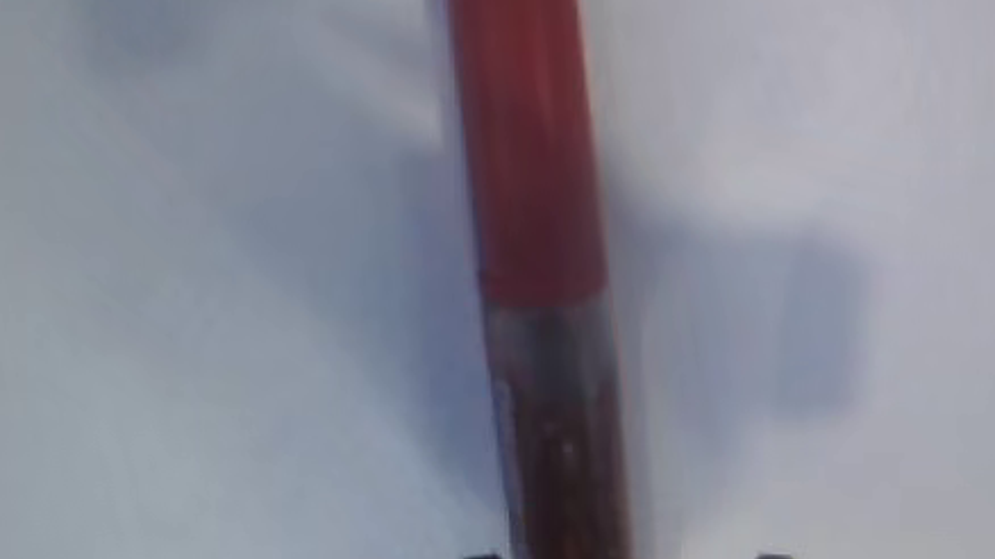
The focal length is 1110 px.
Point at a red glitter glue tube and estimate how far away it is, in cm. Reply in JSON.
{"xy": [514, 10], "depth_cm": 10.3}
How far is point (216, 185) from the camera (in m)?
0.11
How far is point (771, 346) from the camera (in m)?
0.13
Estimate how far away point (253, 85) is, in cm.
11.1
